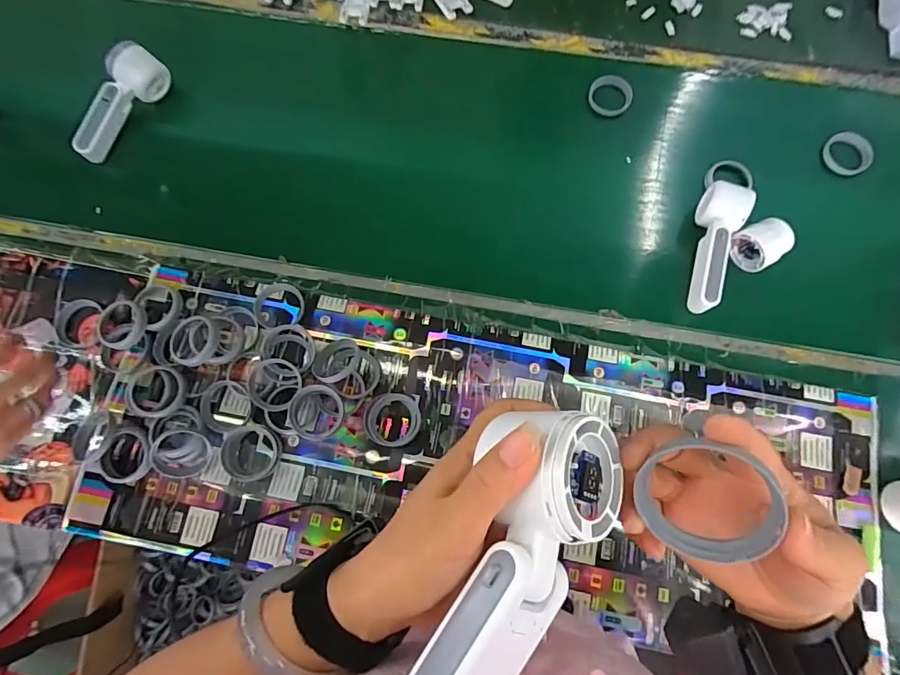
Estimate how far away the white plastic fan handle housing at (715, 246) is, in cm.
58.3
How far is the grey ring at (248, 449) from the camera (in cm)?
52.6
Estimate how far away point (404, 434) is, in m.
0.528
